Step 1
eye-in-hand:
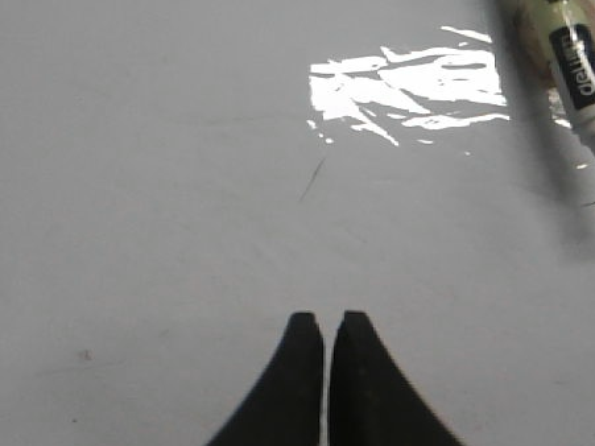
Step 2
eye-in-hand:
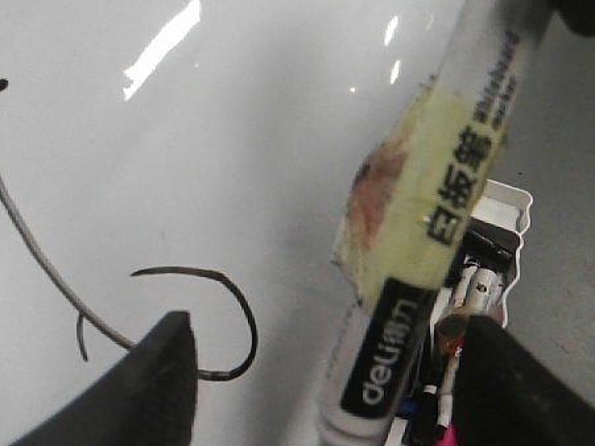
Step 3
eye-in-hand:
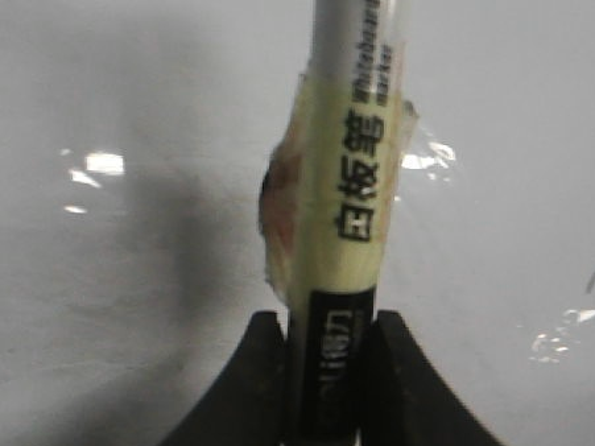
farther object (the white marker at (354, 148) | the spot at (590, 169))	the spot at (590, 169)
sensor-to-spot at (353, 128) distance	8.9 cm
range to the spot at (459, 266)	18.6 cm
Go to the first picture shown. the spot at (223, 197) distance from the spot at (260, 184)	1.3 cm
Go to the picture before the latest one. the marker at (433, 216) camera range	10.7 cm
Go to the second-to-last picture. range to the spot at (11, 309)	16.5 cm
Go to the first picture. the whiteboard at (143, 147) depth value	21.7 cm
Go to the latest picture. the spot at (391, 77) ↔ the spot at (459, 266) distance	10.7 cm
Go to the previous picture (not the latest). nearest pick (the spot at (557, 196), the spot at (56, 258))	the spot at (56, 258)
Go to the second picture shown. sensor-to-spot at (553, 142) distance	151.9 cm
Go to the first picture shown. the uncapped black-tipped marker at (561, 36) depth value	20.2 cm
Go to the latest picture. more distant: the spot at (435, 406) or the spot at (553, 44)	the spot at (553, 44)
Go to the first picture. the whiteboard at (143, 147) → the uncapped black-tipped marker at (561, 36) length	14.1 cm
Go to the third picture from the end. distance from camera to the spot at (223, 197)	21.2 cm
